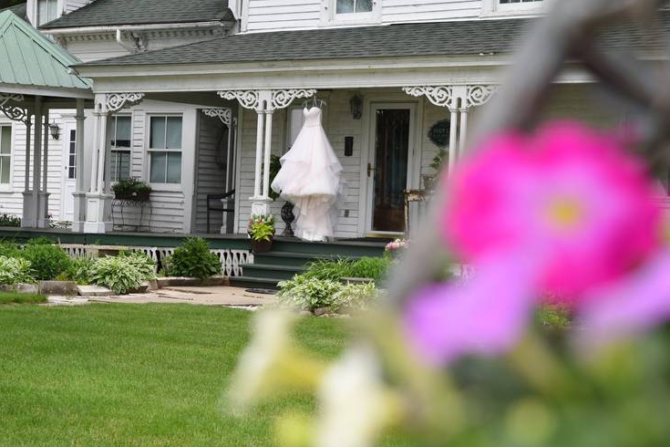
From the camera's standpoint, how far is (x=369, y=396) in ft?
1.55

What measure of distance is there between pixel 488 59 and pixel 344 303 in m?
4.02

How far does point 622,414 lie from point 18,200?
85.4 ft

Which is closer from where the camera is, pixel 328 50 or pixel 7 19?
pixel 328 50

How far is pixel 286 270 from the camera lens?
1600cm

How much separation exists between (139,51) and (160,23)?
3.87 feet

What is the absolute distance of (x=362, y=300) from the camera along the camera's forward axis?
507 inches

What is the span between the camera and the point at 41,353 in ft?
29.3

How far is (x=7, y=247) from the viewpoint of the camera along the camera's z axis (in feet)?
52.4

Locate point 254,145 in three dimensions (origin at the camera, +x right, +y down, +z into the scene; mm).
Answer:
(-1486, -1444, 19420)

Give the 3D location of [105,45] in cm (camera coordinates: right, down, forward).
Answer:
(-506, -392, 2310)

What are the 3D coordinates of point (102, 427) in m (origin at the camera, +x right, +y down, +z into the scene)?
(-1.42, 1.24, 6.39)

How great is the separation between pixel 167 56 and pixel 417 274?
58.6 ft

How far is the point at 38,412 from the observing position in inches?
265

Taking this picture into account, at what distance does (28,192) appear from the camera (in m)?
20.6

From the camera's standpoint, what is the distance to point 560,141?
1.63 ft

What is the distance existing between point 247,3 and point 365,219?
15.3 ft

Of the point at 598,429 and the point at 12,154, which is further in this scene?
the point at 12,154

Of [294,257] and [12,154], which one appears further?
[12,154]

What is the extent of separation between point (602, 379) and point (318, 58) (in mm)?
15562

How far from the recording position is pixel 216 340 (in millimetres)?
10052

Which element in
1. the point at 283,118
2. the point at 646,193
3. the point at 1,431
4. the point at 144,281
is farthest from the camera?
the point at 283,118

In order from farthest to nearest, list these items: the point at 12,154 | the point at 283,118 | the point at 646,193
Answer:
1. the point at 12,154
2. the point at 283,118
3. the point at 646,193
